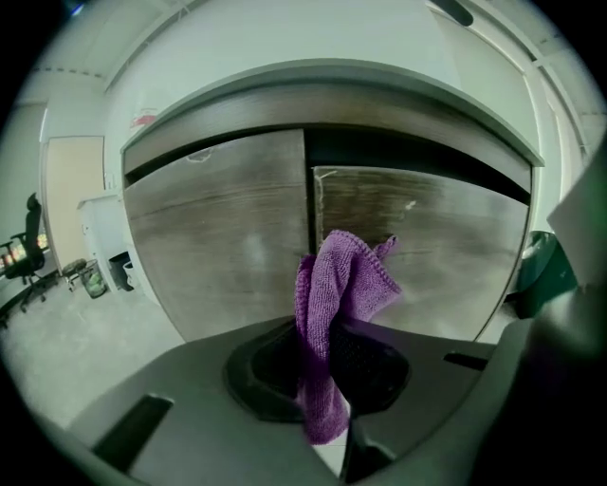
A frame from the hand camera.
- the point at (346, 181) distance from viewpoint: 3.7in.
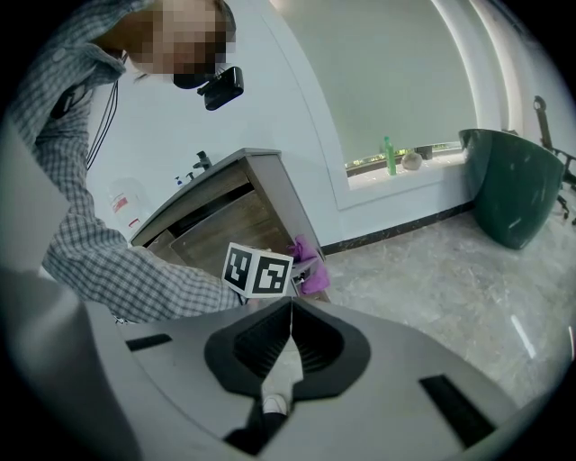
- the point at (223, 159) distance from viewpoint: 10.0in.
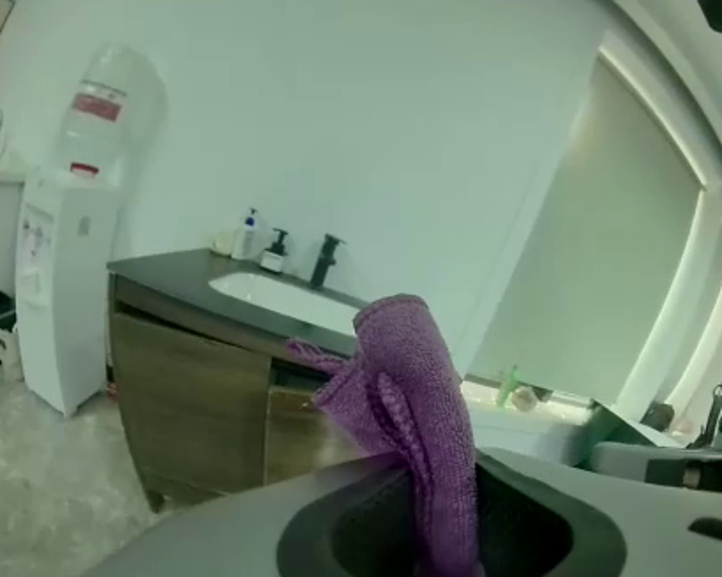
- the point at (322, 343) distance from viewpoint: 21.4in.
